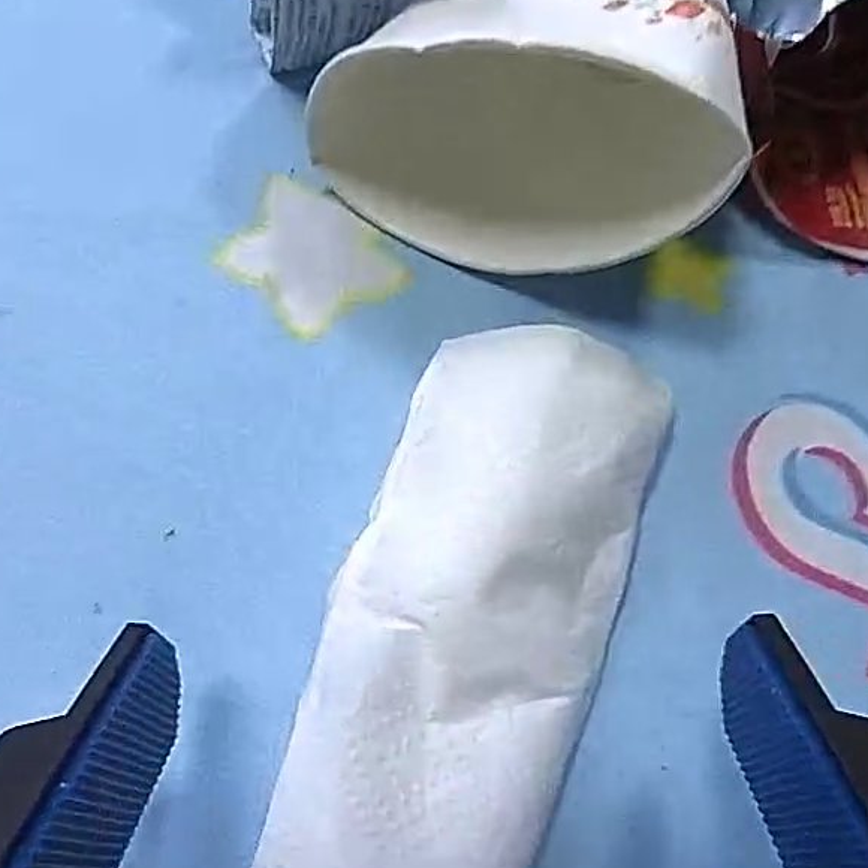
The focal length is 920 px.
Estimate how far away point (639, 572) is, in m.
0.15
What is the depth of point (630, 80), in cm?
13.6
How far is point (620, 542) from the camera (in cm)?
14.7
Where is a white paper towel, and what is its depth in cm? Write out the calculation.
Position in the image: (469, 617)
Opposite edges: (321, 633), (583, 715)
Apparent span = √((583 − 321)² + (715 − 633)²) = 275 px
Actual span ≈ 4.0 cm
Distance from the camera = focal length × actual span ÷ apparent span = 920 × 4.0 ÷ 275 = 13.4 cm
